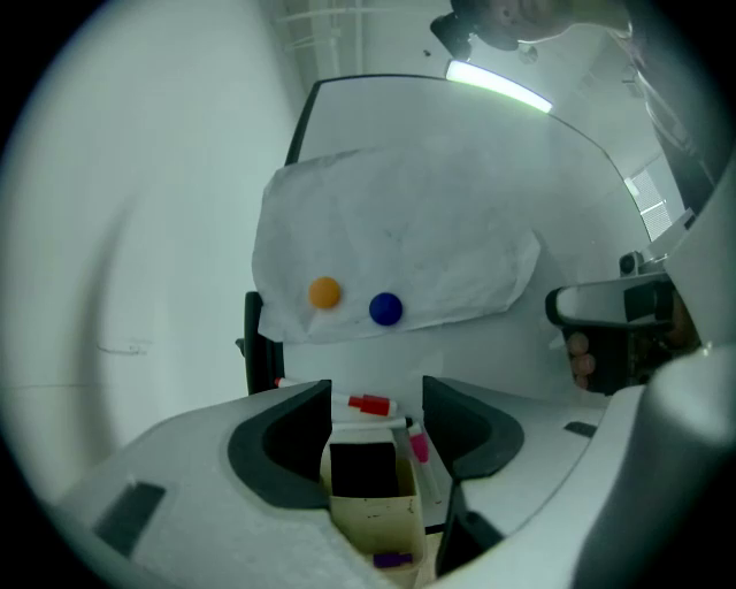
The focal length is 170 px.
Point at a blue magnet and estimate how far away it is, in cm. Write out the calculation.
Position in the image: (385, 307)
Opposite edges: (369, 309), (403, 309)
Size in pixels = 403 − 369 = 34 px
True size ≈ 2.9 cm
Distance from the camera = focal length × true size / size in pixels = 170 × 2.9 / 34 = 14.5 cm
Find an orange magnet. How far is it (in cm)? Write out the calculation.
Position in the image: (324, 292)
Opposite edges: (308, 292), (340, 292)
Size in pixels = 340 − 308 = 32 px
True size ≈ 3.1 cm
Distance from the camera = focal length × true size / size in pixels = 170 × 3.1 / 32 = 16.5 cm
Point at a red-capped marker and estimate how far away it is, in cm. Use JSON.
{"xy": [369, 403], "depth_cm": 13.6}
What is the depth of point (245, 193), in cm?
25.4
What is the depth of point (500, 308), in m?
0.138
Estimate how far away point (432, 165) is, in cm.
16.2
